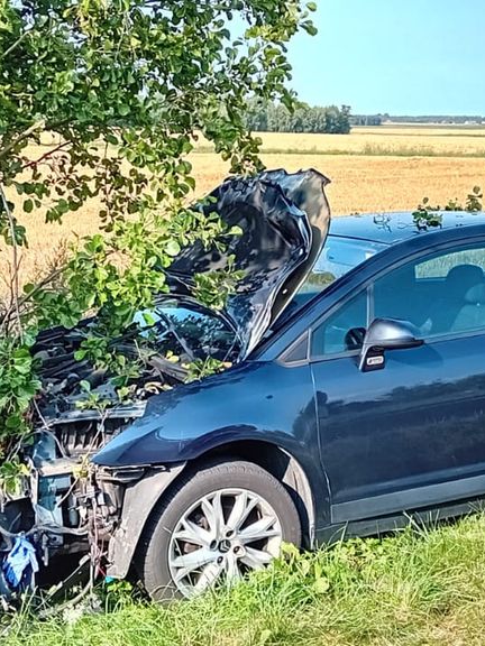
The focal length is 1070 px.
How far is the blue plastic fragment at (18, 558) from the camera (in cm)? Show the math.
Edges: (28, 537), (9, 587)
Physical size ≈ 21.6 cm
Size in pixels = √((28 − 9)² + (587 − 537)²) = 53 px
Depth = focal length × physical size ÷ size in pixels = 1070 × 21.6 ÷ 53 = 436.1 cm
